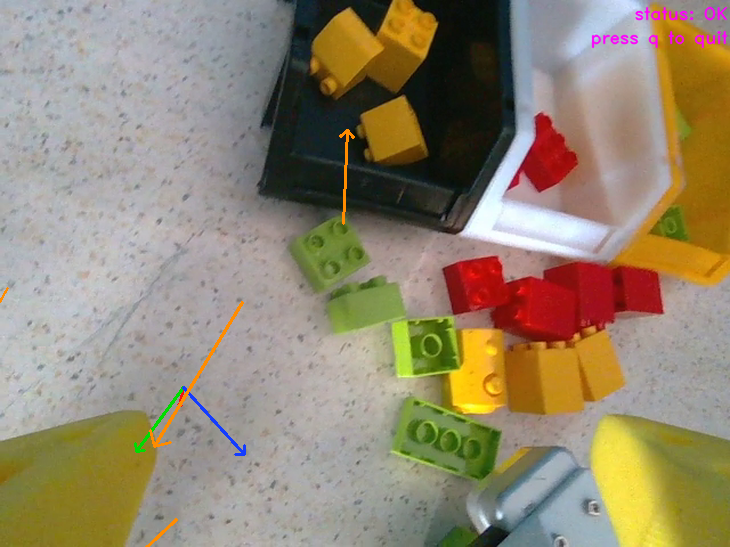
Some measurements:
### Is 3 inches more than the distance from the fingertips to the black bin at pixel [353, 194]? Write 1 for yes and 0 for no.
0

